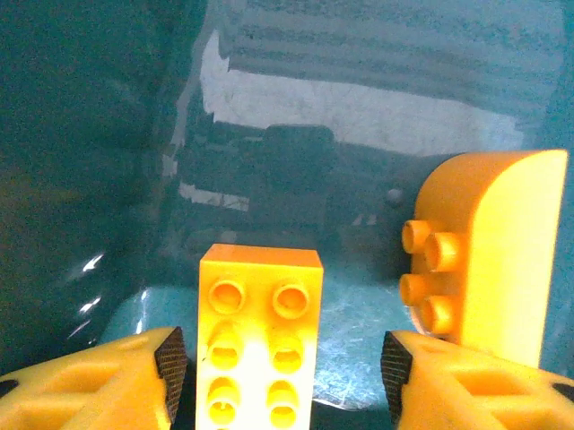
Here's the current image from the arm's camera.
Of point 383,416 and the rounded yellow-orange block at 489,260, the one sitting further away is point 383,416.
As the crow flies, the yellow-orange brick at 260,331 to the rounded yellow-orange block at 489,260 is 5.4 cm.
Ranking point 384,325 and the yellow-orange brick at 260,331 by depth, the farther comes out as point 384,325.
